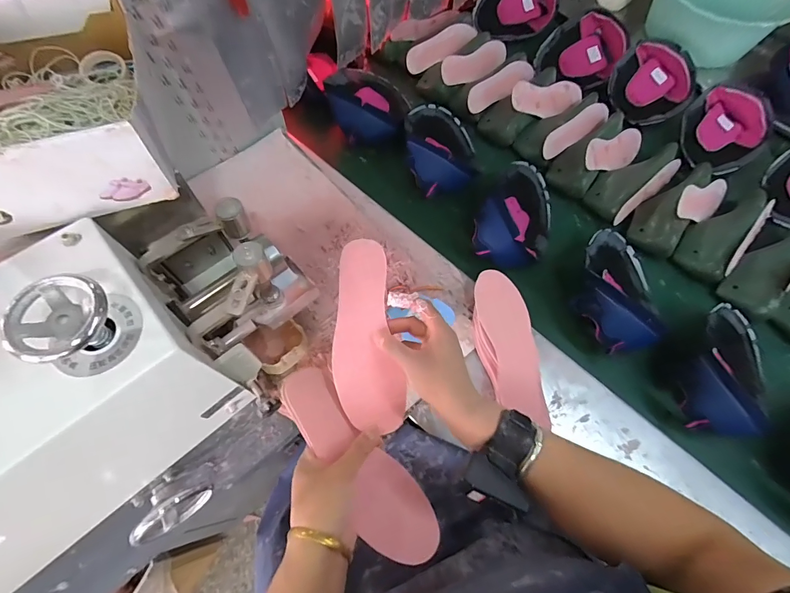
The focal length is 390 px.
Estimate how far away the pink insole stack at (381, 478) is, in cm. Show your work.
Opposite edges: (303, 368), (420, 564)
Real size ≈ 24.2 cm
Apparent size = √((420 - 303)² + (564 - 368)²) = 228 px
Depth = focal length · real size / apparent size = 390 · 24.2 / 228 = 41.4 cm
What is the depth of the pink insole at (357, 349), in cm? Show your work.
Opposite edges: (349, 242), (381, 434)
Real size ≈ 22.4 cm
Apparent size = √((381 - 349)² + (434 - 242)²) = 195 px
Depth = focal length · real size / apparent size = 390 · 22.4 / 195 = 44.8 cm
